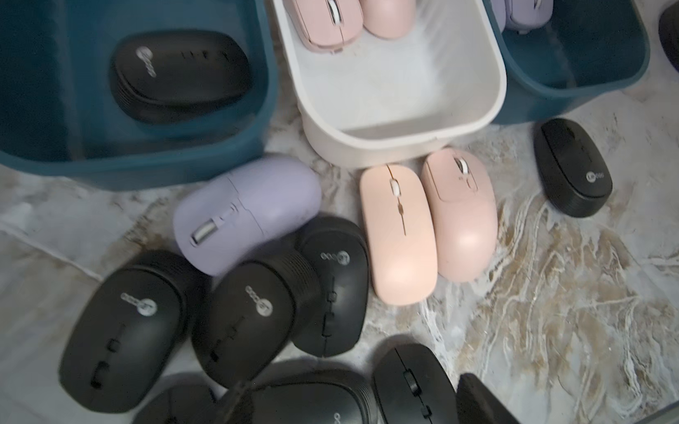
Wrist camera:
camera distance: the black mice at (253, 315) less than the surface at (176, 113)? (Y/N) Y
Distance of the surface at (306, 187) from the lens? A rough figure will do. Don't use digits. eight inches
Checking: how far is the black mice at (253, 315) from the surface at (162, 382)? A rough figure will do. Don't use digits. three inches
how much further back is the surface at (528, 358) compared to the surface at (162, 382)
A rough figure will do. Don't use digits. two inches
